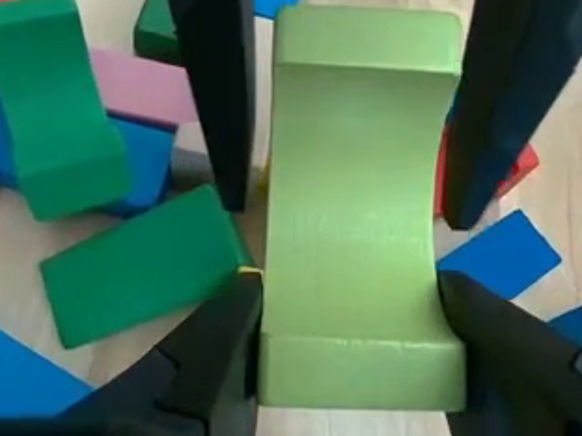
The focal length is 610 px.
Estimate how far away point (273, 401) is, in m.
0.083
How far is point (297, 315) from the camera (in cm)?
8.8
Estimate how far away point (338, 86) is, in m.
0.097
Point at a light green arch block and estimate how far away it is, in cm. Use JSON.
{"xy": [360, 349], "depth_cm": 8.4}
